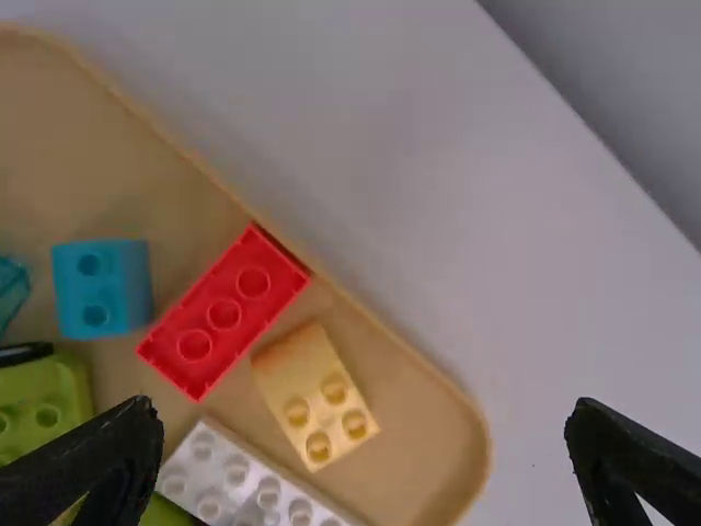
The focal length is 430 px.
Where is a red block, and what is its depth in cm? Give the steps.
Pixel: (225, 312)
Opposite edges: (165, 376), (284, 248)
Span in pixels = √((284 - 165)² + (376 - 248)²) = 175 px
Physical span ≈ 6.7 cm
Depth = focal length · physical span / span in pixels = 430 · 6.7 / 175 = 16.5 cm
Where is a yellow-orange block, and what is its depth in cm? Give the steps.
Pixel: (315, 398)
Opposite edges: (280, 339), (345, 453)
Span in pixels = √((345 - 280)² + (453 - 339)²) = 131 px
Physical span ≈ 5.3 cm
Depth = focal length · physical span / span in pixels = 430 · 5.3 / 131 = 17.4 cm
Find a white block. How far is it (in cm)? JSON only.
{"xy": [246, 482], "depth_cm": 17.3}
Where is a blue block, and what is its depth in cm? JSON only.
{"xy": [102, 287], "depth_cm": 14.5}
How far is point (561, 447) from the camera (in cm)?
20.4
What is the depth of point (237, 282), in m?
0.17
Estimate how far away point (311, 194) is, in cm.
18.0
